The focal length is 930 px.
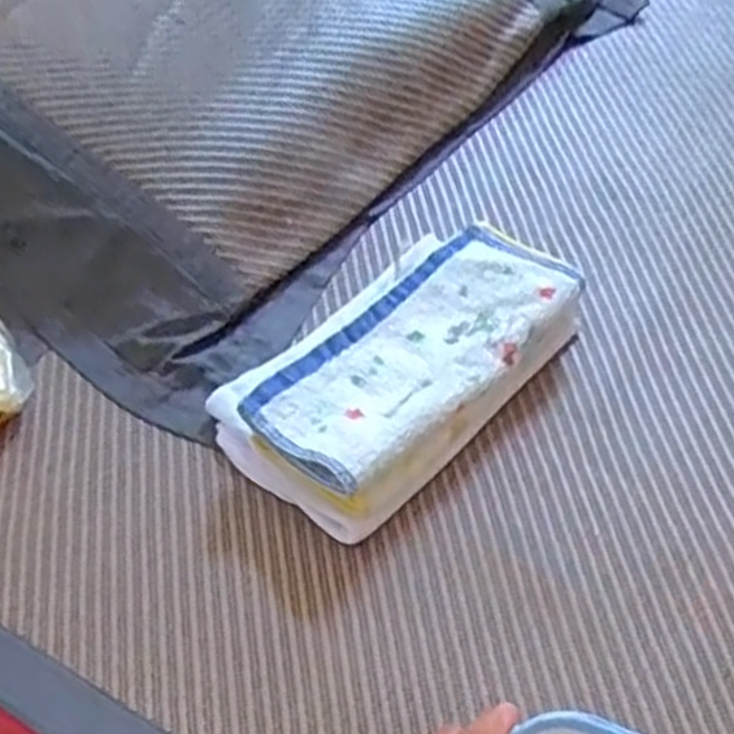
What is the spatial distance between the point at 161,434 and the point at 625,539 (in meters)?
0.33

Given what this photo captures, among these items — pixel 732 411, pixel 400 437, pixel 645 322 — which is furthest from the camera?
pixel 645 322

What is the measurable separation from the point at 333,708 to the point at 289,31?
1.912 feet

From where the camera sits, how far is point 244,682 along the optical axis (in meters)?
0.53

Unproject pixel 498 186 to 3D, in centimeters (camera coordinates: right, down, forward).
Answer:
(11.9, -16.1, 86.6)

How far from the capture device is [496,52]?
36.06 inches

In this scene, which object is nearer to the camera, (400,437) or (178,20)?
(400,437)

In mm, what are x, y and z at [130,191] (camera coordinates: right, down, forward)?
(-181, -132, 737)

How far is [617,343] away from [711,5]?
50.1cm

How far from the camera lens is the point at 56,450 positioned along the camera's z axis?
660 mm

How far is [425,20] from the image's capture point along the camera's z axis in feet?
2.90

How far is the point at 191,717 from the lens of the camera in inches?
20.27

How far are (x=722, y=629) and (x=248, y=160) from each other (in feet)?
1.62

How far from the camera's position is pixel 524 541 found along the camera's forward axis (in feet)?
1.93

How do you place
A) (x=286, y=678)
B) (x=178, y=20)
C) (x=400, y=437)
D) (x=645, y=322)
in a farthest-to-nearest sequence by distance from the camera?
(x=178, y=20) > (x=645, y=322) > (x=400, y=437) > (x=286, y=678)

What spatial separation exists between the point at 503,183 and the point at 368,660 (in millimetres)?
490

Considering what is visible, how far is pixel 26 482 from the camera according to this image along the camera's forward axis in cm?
64.0

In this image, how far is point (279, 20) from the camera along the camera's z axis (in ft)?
2.79

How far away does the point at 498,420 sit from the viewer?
657mm

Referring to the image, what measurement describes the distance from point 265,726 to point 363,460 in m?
0.17

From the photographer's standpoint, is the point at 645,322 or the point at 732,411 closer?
the point at 732,411

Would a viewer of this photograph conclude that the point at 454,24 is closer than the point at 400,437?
No

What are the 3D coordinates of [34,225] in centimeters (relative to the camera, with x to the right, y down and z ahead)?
(-26.6, -11.1, 76.9)
